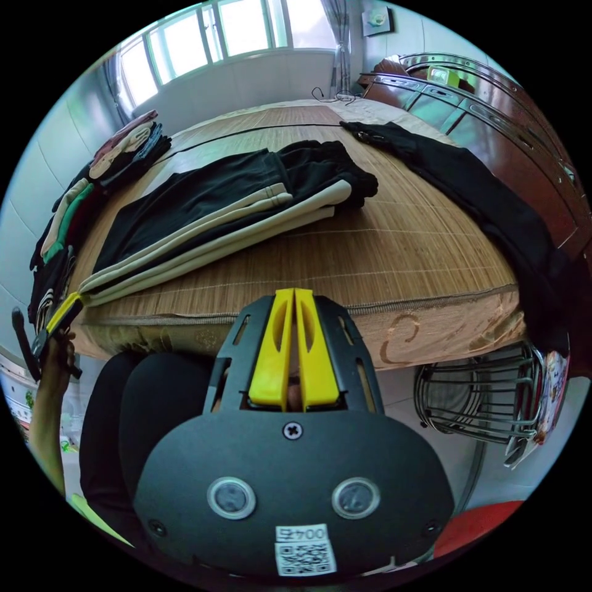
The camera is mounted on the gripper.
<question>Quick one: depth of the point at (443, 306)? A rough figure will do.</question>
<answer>About 0.21 meters</answer>
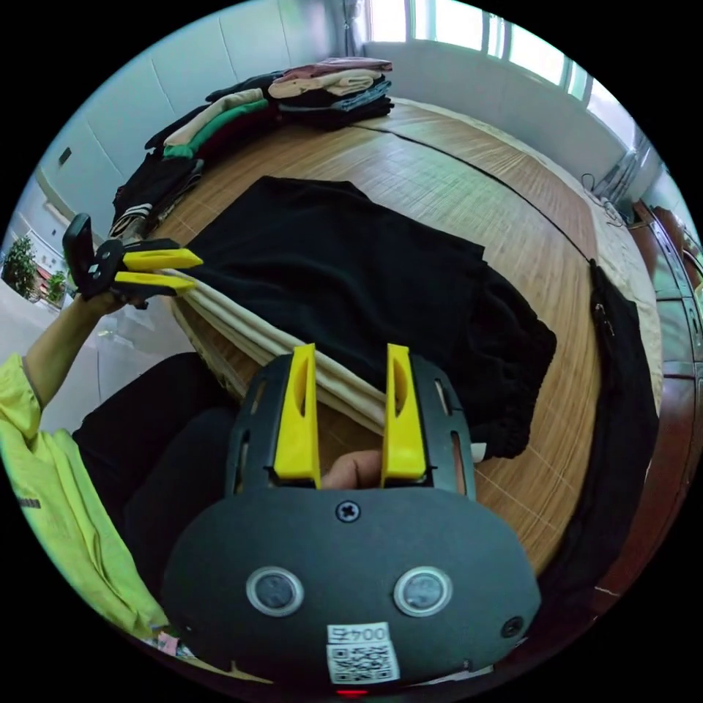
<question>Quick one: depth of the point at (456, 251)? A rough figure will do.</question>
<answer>About 0.30 meters</answer>
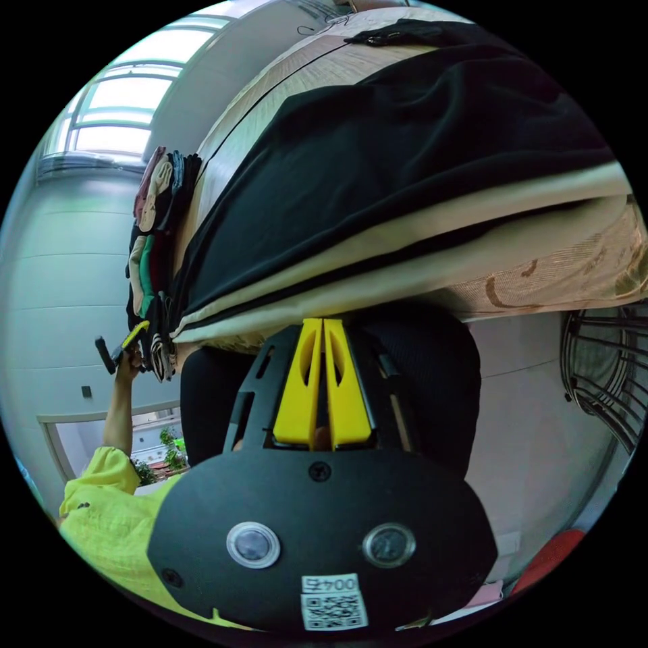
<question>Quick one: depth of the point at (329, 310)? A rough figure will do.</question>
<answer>About 0.18 meters</answer>
